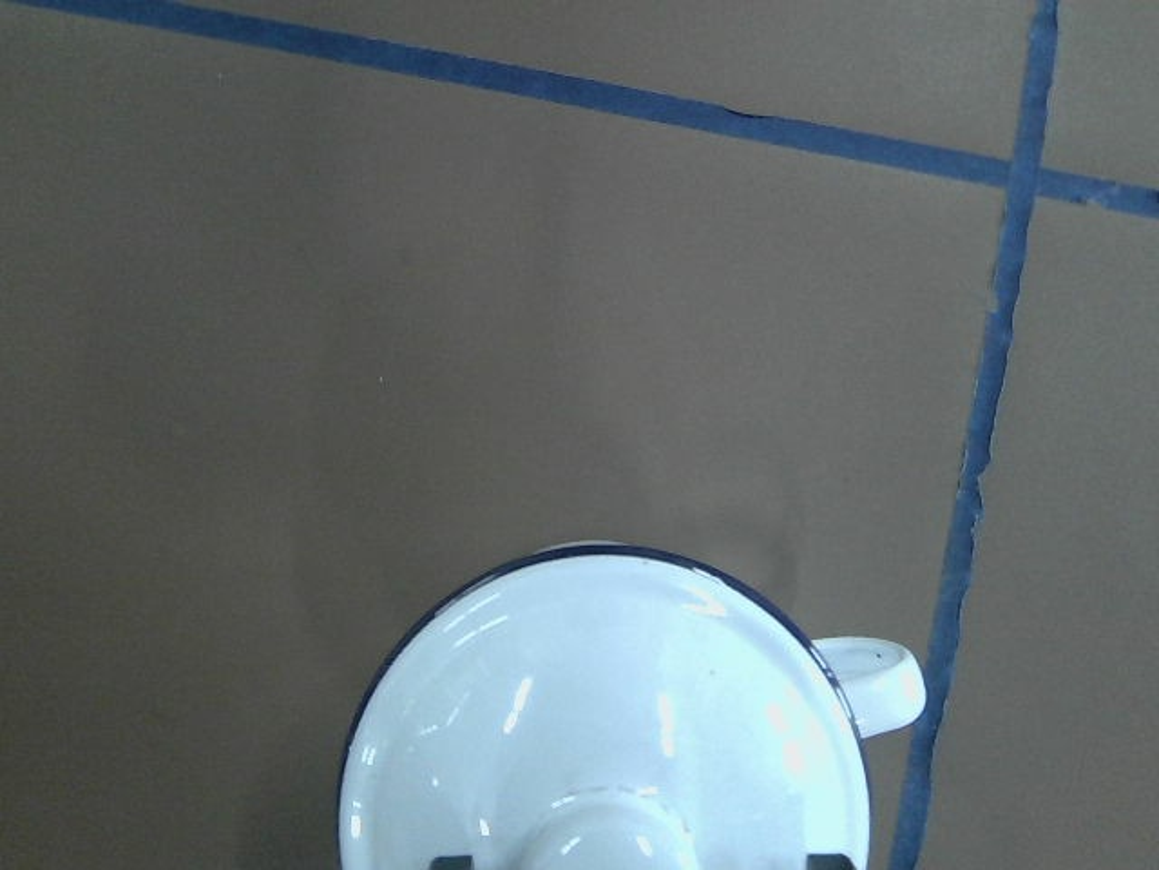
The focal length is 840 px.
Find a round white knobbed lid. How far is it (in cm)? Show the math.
Location: (622, 744)
Edge pixels: (363, 706), (848, 706)
Span in pixels = 848 - 363 = 485 px
Physical span ≈ 10.5 cm
Depth = focal length × physical span / span in pixels = 840 × 10.5 / 485 = 18.2 cm
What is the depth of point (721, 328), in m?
0.279
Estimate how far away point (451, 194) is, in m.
0.281
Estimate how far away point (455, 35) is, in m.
0.283
